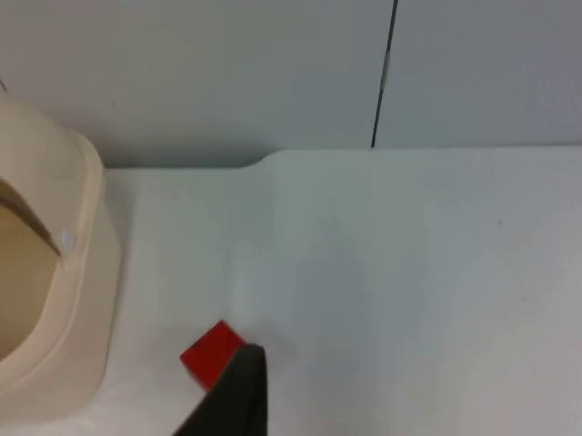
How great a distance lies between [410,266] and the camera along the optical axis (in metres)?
0.58

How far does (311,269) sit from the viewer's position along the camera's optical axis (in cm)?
58.4

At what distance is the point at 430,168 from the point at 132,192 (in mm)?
353

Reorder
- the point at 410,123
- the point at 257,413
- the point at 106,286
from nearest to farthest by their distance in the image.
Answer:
the point at 257,413, the point at 106,286, the point at 410,123

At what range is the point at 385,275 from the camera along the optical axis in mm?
578

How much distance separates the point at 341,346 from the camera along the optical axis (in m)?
0.53

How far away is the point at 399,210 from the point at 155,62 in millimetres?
305

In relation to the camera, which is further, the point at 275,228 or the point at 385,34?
the point at 275,228

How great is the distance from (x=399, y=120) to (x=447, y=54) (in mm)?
99

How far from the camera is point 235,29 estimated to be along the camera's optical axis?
532 millimetres

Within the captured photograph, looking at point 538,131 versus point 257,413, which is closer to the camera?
point 257,413

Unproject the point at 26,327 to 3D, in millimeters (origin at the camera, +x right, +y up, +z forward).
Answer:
(-257, -92, 547)

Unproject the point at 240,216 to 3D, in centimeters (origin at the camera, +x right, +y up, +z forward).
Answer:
(-5.6, 2.0, 62.6)

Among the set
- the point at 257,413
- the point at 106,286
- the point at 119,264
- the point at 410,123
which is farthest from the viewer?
the point at 410,123

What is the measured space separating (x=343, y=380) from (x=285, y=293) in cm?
10.6

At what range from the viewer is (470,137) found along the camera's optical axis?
667 millimetres

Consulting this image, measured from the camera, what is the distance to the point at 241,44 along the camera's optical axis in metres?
0.55

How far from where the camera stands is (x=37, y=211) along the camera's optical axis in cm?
40.0

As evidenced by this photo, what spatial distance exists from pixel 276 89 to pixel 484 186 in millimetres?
263

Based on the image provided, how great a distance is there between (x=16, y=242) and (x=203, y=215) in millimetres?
200

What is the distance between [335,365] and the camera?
521 mm

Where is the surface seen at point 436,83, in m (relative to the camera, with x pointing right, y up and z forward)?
(0.155, 0.160, 0.592)
